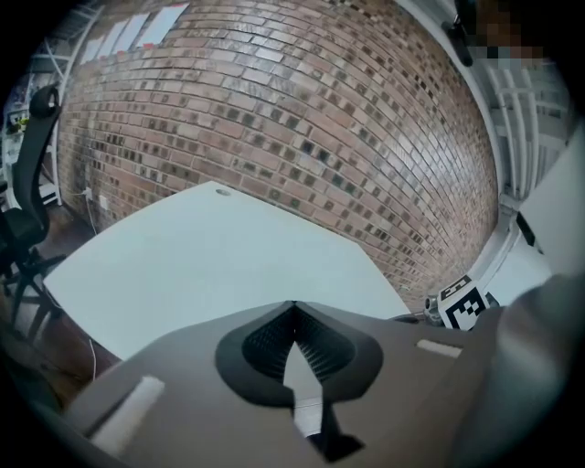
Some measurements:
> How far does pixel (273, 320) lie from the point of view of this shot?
I'd estimate 2.9 inches.
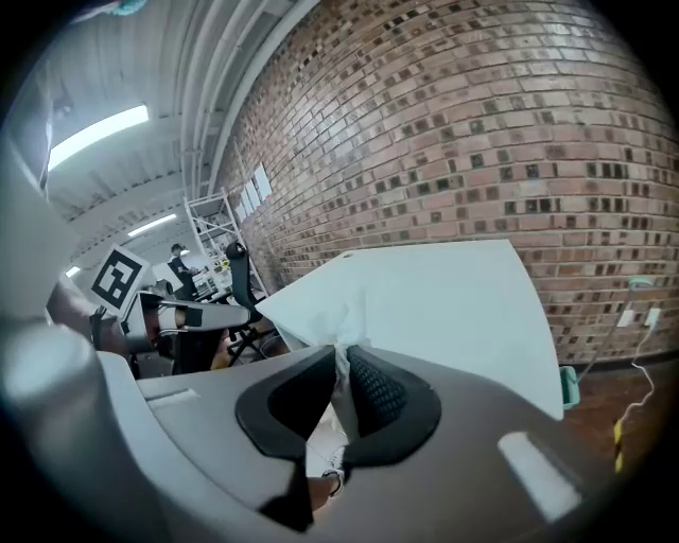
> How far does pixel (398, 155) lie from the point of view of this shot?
I'd estimate 21.9 inches.
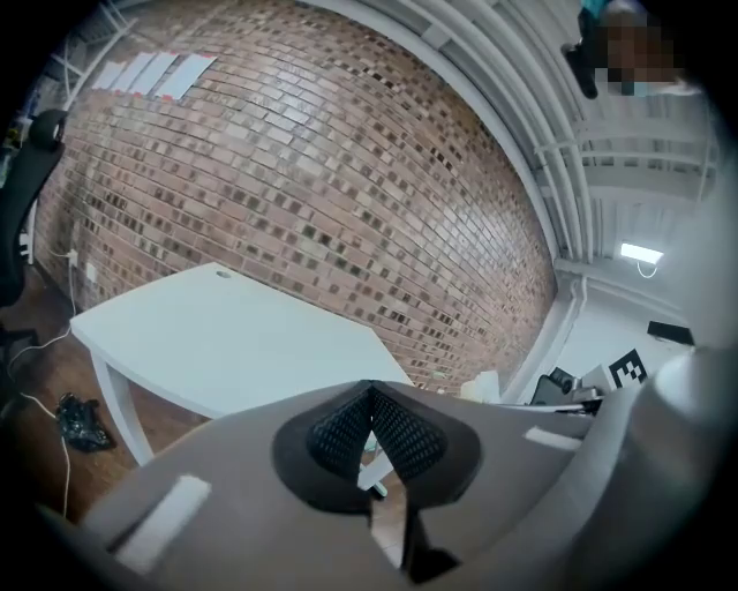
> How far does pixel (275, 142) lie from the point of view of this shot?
I'd estimate 20.7 inches.
